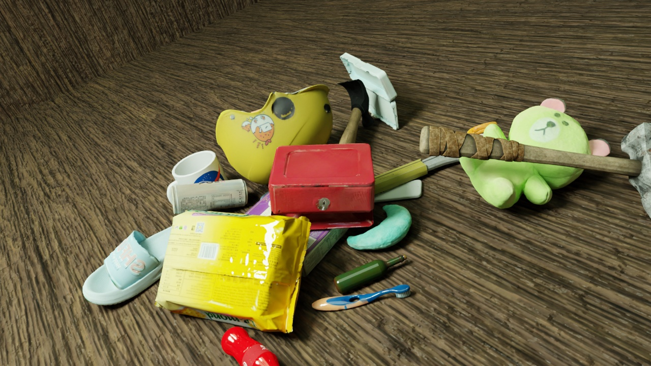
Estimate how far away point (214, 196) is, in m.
0.851
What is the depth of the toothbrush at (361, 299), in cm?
61.8
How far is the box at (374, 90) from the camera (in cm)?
101.4
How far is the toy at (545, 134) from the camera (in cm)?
68.7
